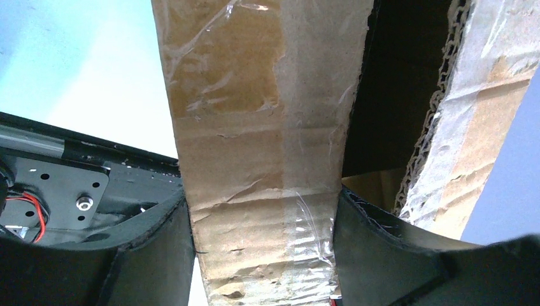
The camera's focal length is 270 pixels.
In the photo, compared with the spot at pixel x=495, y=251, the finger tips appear higher.
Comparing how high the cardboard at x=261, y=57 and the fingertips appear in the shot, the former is higher.
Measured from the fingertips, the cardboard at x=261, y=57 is 80 millimeters away.
